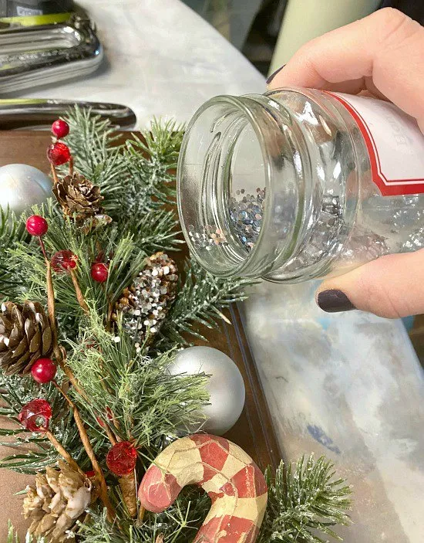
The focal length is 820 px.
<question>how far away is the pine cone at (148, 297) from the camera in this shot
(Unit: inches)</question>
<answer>It's 12.6 in away.</answer>
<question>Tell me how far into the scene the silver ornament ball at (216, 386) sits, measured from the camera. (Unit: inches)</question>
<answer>About 11.8 in from the camera.</answer>
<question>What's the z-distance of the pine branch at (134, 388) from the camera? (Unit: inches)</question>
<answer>Depth: 10.8 in.</answer>
